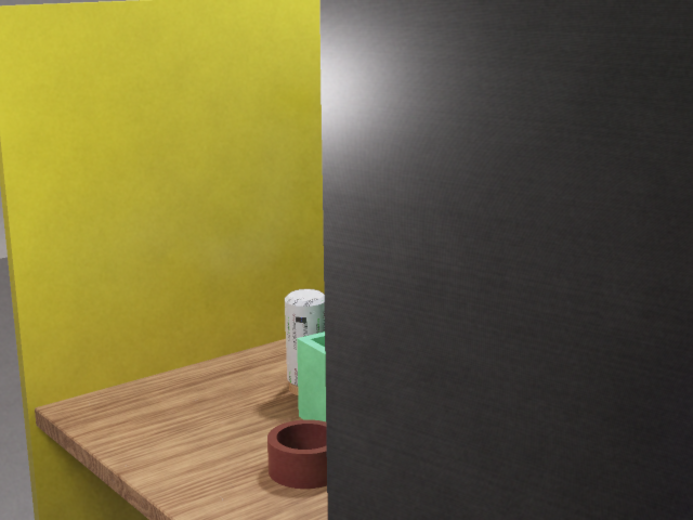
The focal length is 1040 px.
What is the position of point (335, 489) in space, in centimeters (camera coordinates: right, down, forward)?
(-1.2, 23.8, 108.1)

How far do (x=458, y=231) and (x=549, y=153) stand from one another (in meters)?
0.11

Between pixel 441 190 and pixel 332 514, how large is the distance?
0.39m

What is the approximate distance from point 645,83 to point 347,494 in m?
0.52

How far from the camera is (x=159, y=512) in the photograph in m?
1.25

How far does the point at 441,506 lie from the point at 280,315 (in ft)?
2.74

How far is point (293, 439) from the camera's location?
4.485 ft

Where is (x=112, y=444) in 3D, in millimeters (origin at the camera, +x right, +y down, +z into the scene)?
(-321, 253, 1416)

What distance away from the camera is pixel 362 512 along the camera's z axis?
106.4cm

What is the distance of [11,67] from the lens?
4.609 feet

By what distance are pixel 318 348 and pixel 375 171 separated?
0.52 metres

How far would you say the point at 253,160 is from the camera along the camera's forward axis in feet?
5.54

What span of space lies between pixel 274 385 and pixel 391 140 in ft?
2.48

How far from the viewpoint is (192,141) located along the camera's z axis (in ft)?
5.28

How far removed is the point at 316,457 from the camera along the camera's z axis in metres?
1.28

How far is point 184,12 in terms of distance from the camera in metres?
1.55

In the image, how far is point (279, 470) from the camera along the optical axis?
4.266 ft

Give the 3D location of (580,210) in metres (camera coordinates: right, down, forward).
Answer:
(0.187, -0.039, 0.835)
